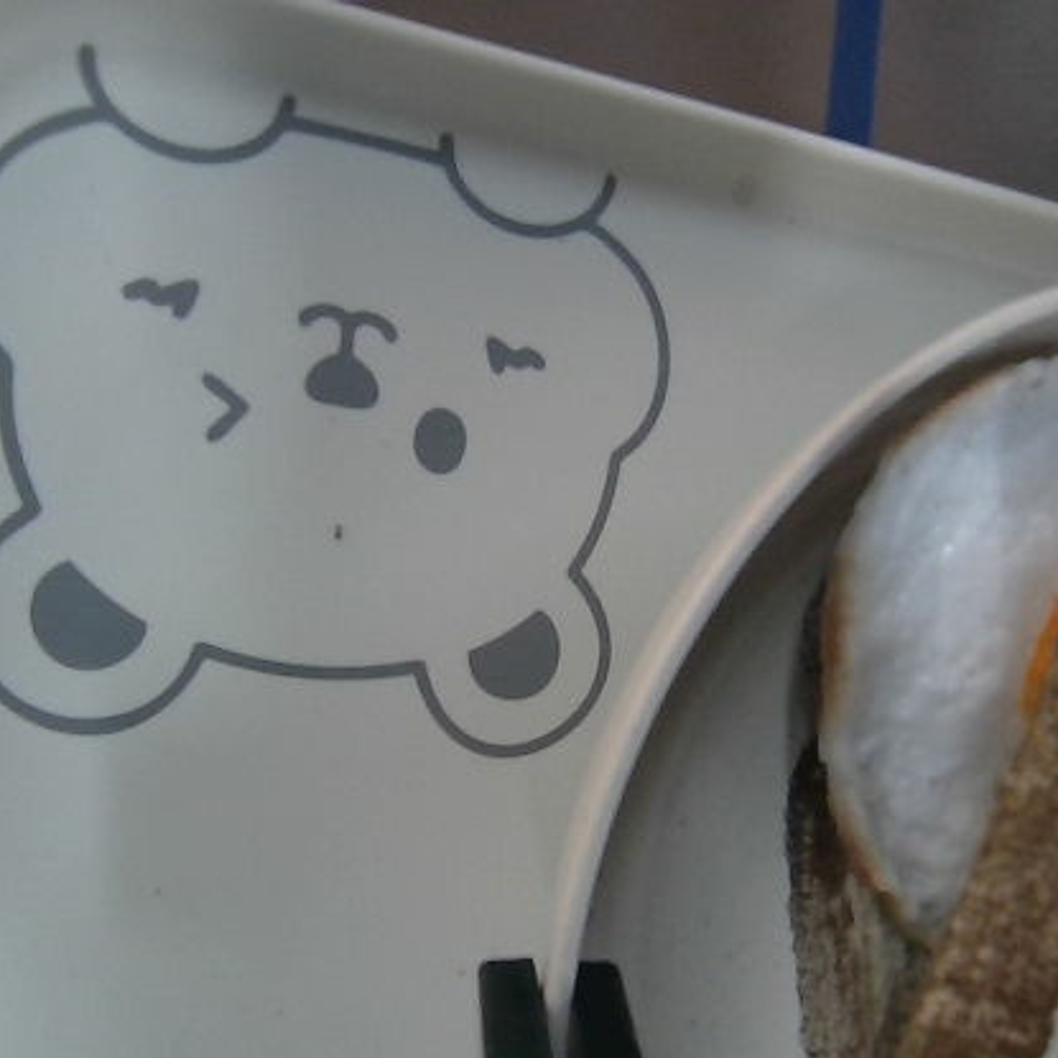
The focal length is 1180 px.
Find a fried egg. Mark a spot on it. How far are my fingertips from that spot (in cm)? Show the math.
Where the fingertips would meet: pixel (544, 1040), depth ~ 16.0 cm
Fried egg: pixel (952, 559), depth ~ 15.1 cm
Ahead = object depth - fingertip depth = 15.1 - 16.0 = -0.9 cm
Right of the fingertips ~ 5.1 cm
Down from the fingertips ~ -6.5 cm
Straight-line distance = sqrt(ahead**2 + right**2 + down**2) = sqrt((-0.9)**2 + 5.1**2 + (-6.5)**2) = 8.3 cm
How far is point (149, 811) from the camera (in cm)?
18.3
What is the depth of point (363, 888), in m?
0.195
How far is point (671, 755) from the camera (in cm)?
17.2
